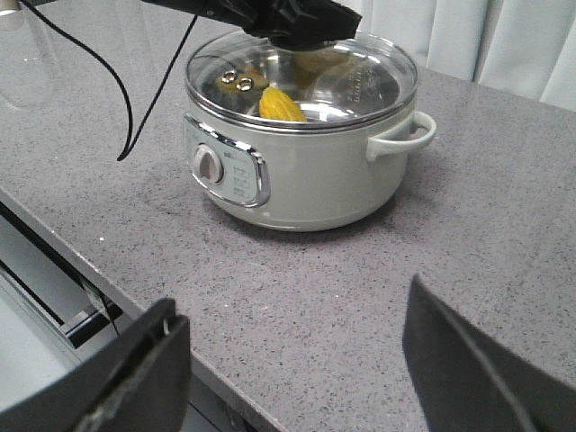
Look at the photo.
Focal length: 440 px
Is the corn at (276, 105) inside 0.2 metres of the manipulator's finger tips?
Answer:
nope
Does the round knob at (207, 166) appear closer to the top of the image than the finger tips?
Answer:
yep
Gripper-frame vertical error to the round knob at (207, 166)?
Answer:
0.042 metres down
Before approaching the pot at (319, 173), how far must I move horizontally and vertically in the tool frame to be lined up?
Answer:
0.025 metres right / 0.041 metres down
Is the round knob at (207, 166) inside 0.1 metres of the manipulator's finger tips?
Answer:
nope
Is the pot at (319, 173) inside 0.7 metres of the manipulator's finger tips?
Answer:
yep
